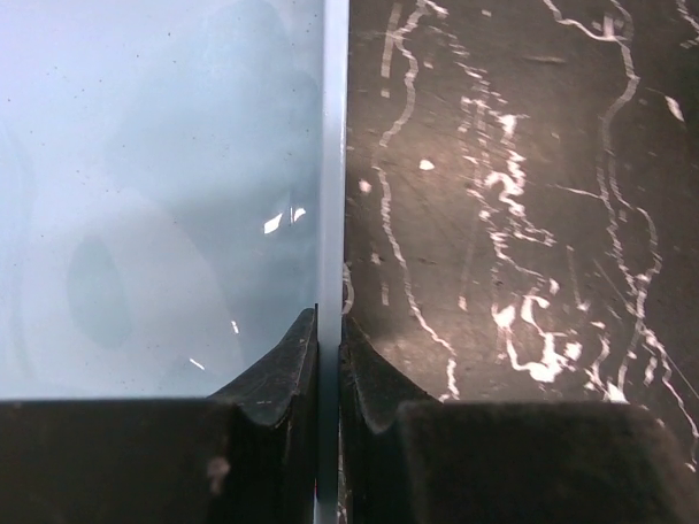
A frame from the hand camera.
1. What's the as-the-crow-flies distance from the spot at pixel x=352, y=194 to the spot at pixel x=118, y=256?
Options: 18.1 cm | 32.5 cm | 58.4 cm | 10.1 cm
10.1 cm
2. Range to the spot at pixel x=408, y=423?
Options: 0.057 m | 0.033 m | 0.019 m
0.033 m
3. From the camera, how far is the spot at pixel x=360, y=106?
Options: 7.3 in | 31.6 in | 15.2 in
7.3 in
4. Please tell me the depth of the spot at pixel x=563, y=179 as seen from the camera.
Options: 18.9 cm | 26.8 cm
18.9 cm
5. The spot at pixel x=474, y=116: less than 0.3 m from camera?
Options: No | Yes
Yes
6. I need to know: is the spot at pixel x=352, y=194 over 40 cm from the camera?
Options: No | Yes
No
